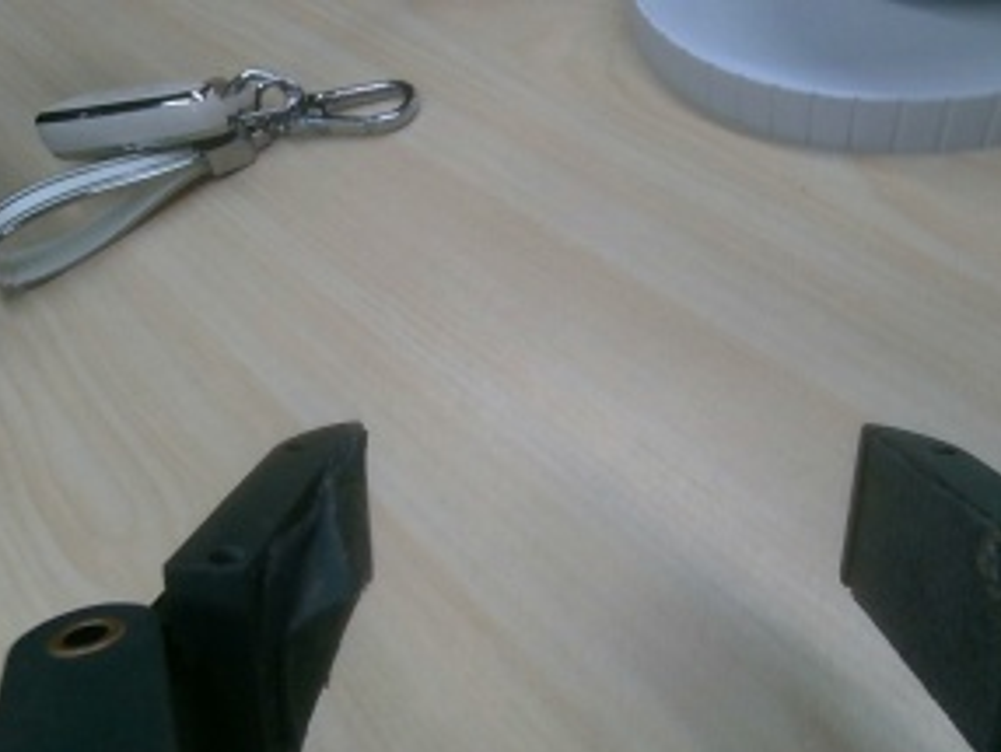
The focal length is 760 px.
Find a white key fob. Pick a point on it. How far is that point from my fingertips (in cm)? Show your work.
Where the fingertips would meet: at (597, 463), depth ~ 11.2 cm
White key fob: at (145, 117), depth ~ 23.0 cm
Forward = object depth - fingertip depth = 23.0 - 11.2 = 11.8 cm
Right of the fingertips ~ -12.8 cm
Down from the fingertips ~ -9.8 cm
Distance = sqrt(forward**2 + right**2 + down**2) = sqrt(11.8**2 + (-12.8)**2 + (-9.8)**2) = 20.0 cm
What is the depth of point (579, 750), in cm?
13.7
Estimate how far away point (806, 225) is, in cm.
18.5
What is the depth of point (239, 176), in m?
0.241
